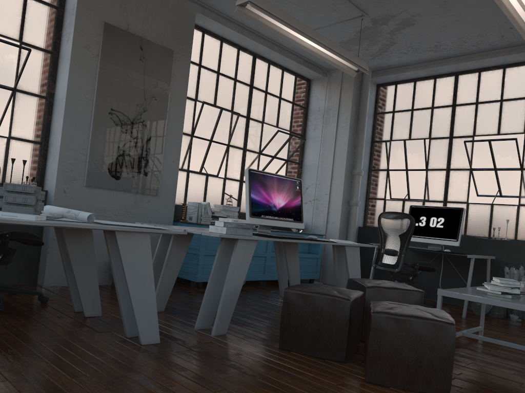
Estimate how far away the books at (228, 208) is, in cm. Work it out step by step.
Opposite edges: (213, 206), (239, 208)
Physical span ≈ 33.1 cm
Apparent span = √((239 − 213)² + (208 − 206)²) = 26 px
Focal length ≈ 450 px
Distance from the camera = focal length × physical span ÷ apparent span = 450 × 33.1 ÷ 26 = 572.9 cm
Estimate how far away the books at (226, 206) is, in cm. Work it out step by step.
Opposite edges: (213, 205), (239, 208)
Physical span ≈ 33.3 cm
Apparent span = √((239 − 213)² + (208 − 205)²) = 26 px
Distance from the camera = focal length × physical span ÷ apparent span = 450 × 33.3 ÷ 26 = 576.3 cm
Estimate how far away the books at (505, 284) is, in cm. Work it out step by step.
Opposite edges: (490, 284), (524, 285)
Physical span ≈ 25.8 cm
Apparent span = √((524 − 490)² + (285 − 284)²) = 34 px
Distance from the camera = focal length × physical span ÷ apparent span = 450 × 25.8 ÷ 34 = 341.5 cm
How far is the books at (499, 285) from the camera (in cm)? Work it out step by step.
Opposite edges: (483, 284), (520, 285)
Physical span ≈ 27.5 cm
Apparent span = √((520 − 483)² + (285 − 284)²) = 37 px
Distance from the camera = focal length × physical span ÷ apparent span = 450 × 27.5 ÷ 37 = 334.5 cm
